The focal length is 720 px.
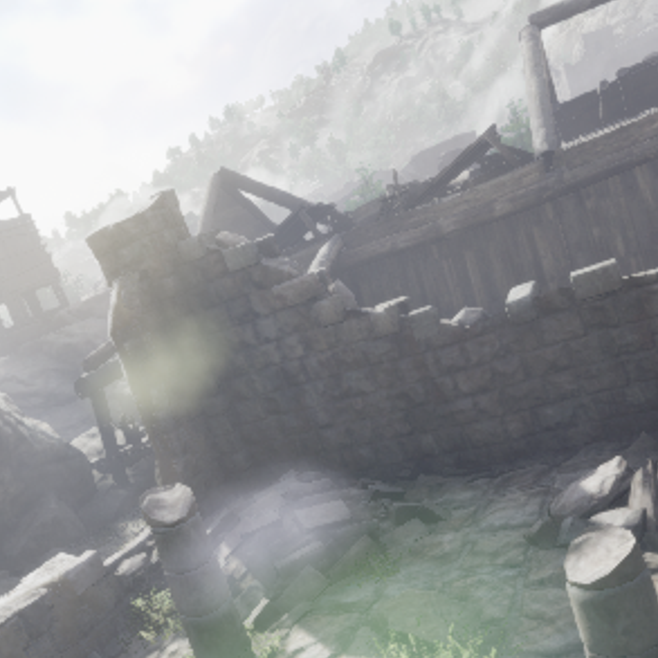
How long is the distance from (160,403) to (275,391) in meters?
1.94

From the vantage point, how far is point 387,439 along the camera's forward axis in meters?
11.7

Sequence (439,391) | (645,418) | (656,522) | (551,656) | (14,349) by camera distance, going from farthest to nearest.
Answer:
1. (14,349)
2. (439,391)
3. (645,418)
4. (656,522)
5. (551,656)

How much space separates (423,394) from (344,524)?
2.58 meters

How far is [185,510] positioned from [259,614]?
222 centimetres

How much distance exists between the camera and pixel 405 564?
889cm

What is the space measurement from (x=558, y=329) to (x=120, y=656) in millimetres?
7338

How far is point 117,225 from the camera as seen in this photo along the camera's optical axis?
12.1 m

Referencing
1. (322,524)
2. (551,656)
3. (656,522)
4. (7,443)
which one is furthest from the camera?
(7,443)

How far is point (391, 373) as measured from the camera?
11.5 metres

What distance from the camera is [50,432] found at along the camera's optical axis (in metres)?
17.0

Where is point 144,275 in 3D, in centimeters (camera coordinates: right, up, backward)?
(-311, 89, -1200)

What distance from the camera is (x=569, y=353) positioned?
1061 cm

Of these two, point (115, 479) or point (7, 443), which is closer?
point (7, 443)

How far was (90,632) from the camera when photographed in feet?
28.5

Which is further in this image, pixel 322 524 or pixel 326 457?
pixel 326 457

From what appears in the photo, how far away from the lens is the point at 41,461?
1605cm

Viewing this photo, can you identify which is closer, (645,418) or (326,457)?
(645,418)

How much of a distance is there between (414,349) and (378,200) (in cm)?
683

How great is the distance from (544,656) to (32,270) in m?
40.3

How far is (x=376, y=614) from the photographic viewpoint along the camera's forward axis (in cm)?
759

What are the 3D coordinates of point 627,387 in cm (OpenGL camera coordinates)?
(391, -87, -1051)

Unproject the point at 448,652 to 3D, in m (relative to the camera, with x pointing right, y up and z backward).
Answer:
(1.05, -2.88, -6.30)
